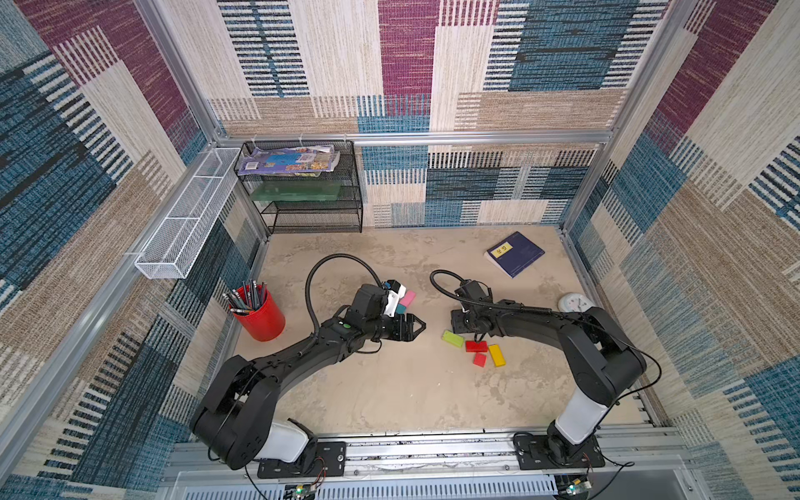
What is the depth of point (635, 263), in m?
0.914
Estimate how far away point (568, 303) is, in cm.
98.6
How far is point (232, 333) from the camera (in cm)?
102.4
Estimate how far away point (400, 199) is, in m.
1.169
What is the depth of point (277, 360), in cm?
49.8
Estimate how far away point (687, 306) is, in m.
0.746
